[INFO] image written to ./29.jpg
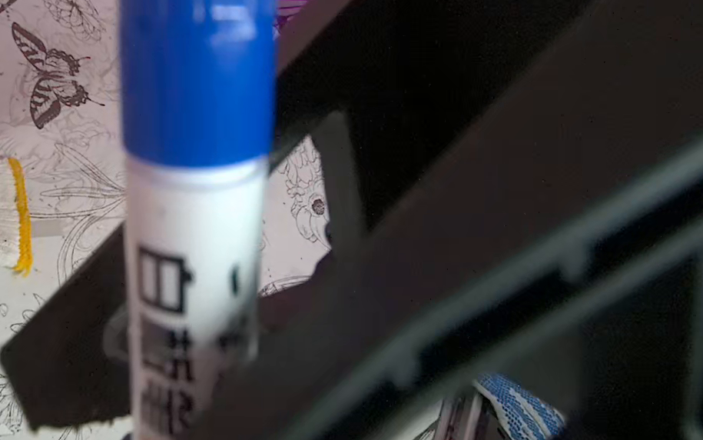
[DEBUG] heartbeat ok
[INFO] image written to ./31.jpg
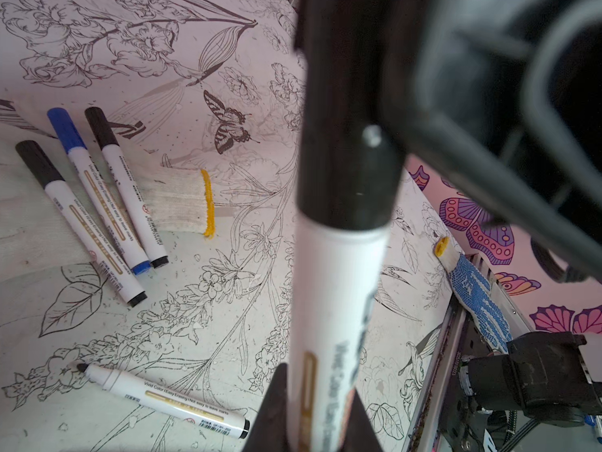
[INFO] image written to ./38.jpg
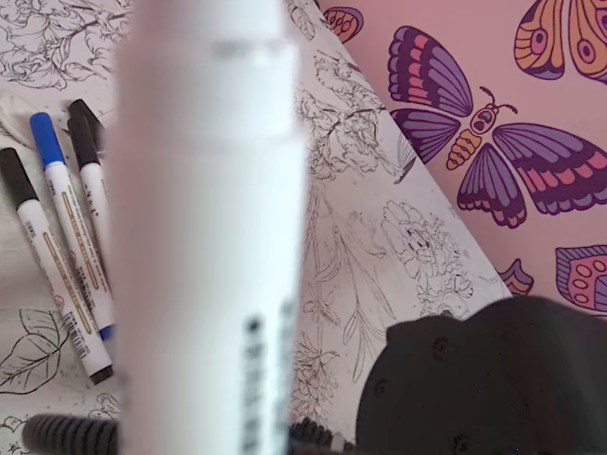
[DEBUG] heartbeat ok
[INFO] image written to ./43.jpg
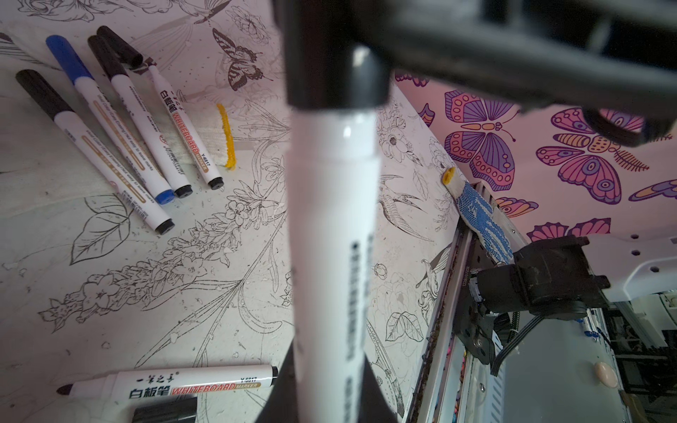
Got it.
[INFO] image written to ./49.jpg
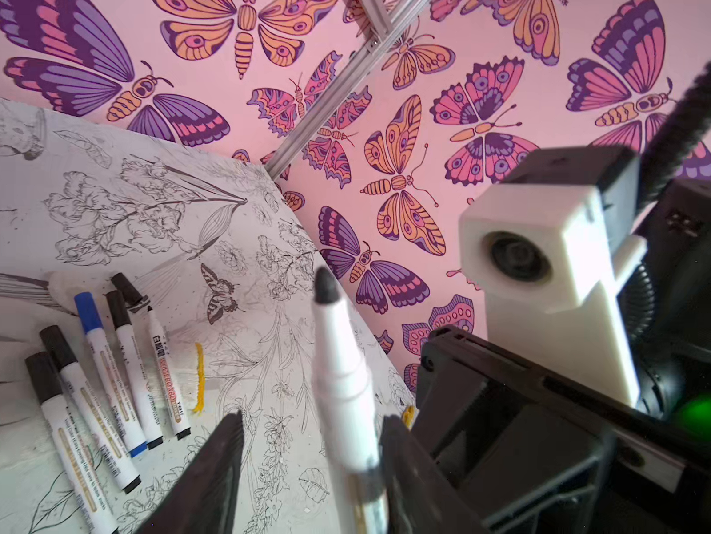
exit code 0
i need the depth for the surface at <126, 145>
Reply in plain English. Roughly 40.4 centimetres.
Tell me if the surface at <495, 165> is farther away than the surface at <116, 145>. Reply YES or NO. YES
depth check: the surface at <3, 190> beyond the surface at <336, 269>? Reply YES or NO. NO
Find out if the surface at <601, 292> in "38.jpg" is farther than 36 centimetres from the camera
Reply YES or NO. YES
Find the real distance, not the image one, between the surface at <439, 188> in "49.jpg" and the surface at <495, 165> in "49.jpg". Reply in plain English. Around 10.9 centimetres, point to point.
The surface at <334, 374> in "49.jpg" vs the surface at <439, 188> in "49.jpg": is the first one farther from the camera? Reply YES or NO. NO
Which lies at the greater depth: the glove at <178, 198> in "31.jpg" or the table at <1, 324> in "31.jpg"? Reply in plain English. The glove, I'd say.
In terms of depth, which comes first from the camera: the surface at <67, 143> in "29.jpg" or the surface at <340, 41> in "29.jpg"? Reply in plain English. the surface at <340, 41> in "29.jpg"
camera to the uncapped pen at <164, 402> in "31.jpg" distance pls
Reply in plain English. It's 20.0 centimetres away.
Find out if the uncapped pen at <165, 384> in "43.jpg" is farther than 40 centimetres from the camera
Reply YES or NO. NO
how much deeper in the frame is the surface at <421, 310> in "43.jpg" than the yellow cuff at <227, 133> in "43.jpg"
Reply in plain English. by 7.7 centimetres
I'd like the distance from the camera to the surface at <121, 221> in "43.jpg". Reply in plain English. Roughly 17.8 centimetres from the viewpoint.
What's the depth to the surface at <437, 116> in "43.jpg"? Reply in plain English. Maybe 57.8 centimetres.
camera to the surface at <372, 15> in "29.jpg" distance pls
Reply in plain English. 9.1 centimetres or so.
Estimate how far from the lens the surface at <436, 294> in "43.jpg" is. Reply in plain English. About 35.0 centimetres.
